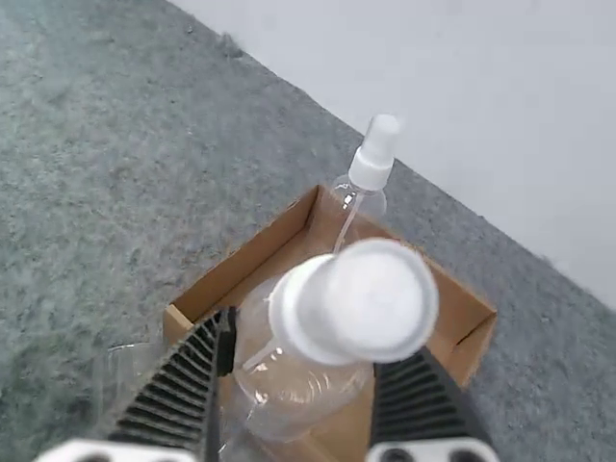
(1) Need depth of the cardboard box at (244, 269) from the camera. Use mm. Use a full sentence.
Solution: The estimated depth of the cardboard box at (244, 269) from the camera is 303 mm.
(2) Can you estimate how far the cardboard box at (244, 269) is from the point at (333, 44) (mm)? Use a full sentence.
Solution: Measured in 3D, the distance from the point at (333, 44) to the cardboard box at (244, 269) is 250 mm.
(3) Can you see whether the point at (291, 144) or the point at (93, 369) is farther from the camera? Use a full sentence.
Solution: As for the point at (291, 144) and the point at (93, 369), the farther away is the point at (291, 144).
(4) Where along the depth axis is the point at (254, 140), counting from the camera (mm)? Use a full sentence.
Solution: The distance from the camera to the point at (254, 140) comes out to 396 mm.
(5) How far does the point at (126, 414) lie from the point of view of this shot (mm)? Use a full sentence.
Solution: In camera coordinates, the point at (126, 414) has a depth of 84 mm.
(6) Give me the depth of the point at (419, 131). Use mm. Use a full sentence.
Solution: From the lens, the point at (419, 131) is about 417 mm away.
